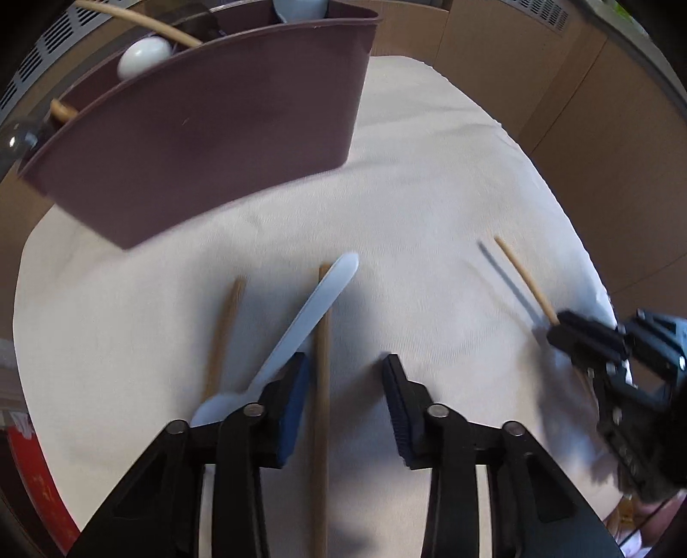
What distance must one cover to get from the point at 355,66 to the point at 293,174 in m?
0.076

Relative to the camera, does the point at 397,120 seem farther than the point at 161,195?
Yes

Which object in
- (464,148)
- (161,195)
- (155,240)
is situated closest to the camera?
(161,195)

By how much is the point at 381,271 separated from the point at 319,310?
0.040 metres

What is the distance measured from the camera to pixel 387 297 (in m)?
0.135

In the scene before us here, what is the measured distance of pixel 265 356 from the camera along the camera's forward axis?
0.122 metres

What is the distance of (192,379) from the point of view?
0.115 m

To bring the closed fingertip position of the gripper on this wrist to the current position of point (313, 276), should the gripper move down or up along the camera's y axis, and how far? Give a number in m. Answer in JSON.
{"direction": "up", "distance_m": 0.042}

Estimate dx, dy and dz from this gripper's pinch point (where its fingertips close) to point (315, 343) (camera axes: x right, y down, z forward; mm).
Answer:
(-14, -9, -5)

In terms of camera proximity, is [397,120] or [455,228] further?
[397,120]

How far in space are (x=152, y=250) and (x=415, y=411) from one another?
0.169m

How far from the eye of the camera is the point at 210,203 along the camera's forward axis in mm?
138

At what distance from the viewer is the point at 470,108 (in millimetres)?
183

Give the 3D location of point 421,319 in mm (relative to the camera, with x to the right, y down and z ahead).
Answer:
(40, 16, 133)

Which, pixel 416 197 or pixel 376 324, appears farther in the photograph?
pixel 416 197

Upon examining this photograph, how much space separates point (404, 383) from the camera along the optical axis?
0.096 metres

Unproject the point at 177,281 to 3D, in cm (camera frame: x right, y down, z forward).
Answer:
(-9.5, -0.5, 13.0)

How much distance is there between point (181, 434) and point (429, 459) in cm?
7.6

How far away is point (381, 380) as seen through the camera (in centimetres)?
12.2

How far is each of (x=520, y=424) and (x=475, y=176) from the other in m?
0.164

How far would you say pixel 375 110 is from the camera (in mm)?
180

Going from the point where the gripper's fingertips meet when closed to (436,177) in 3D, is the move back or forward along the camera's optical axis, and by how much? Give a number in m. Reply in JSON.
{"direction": "forward", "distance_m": 0.031}

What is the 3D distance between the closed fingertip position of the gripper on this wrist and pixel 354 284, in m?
0.038

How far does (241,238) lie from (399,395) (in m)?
0.115

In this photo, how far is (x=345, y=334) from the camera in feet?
0.421

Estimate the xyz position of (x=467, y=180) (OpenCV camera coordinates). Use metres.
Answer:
(0.087, -0.077, 0.161)

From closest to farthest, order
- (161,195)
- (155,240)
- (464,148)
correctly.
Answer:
(161,195) < (155,240) < (464,148)
